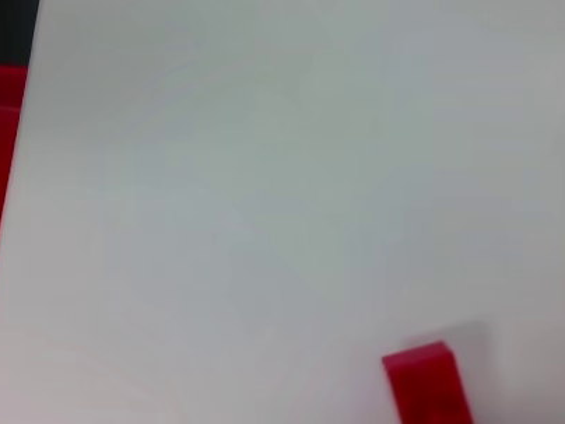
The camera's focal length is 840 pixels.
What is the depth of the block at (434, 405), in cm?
19.2
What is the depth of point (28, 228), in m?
0.22
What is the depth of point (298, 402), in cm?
20.6
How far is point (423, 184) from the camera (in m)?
0.22
